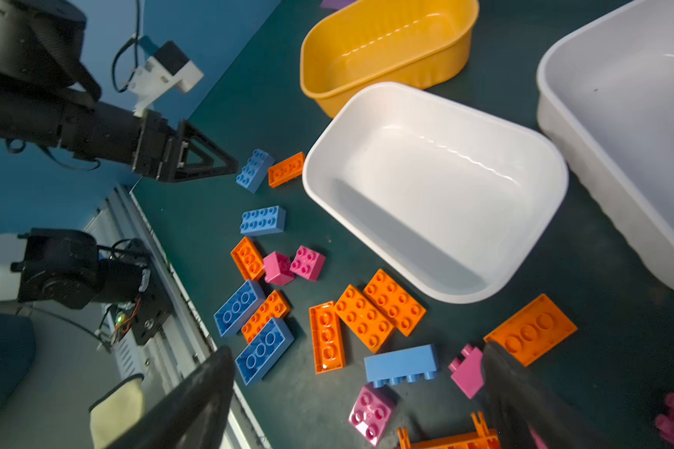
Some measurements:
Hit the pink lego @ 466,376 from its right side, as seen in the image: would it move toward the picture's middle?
yes

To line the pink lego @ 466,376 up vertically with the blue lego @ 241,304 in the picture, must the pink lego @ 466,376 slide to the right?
no

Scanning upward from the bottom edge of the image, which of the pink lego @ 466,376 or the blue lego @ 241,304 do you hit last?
the blue lego

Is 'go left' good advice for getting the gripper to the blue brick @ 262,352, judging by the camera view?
yes

